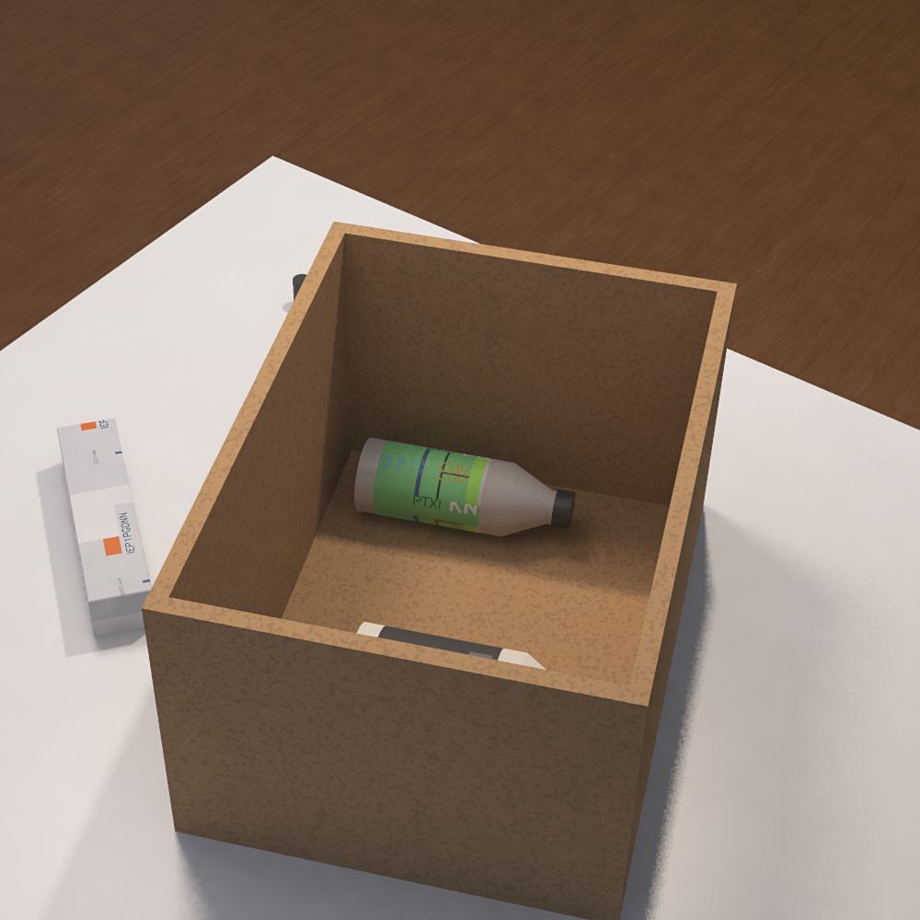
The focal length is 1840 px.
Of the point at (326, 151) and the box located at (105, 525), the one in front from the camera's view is the box located at (105, 525).
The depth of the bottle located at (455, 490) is 1.40 meters.
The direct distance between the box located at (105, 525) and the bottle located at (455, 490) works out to 0.27 meters.
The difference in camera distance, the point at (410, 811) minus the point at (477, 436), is -0.31 meters.
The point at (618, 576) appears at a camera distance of 1.40 meters.
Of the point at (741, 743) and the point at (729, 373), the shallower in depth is the point at (741, 743).
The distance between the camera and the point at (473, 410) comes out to 1.44 meters.
